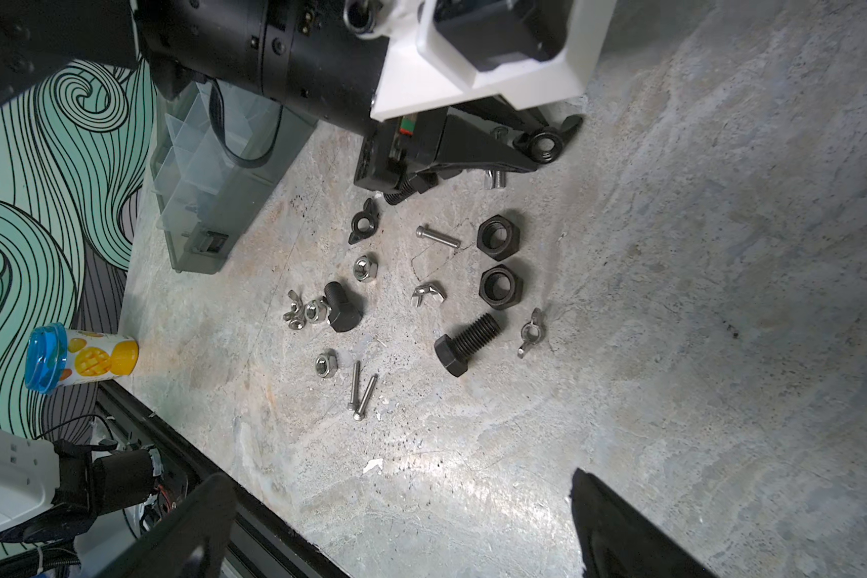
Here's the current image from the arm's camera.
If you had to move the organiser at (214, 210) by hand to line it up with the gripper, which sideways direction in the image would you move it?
right

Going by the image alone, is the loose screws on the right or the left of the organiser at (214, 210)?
right

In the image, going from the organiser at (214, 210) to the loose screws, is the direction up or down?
down

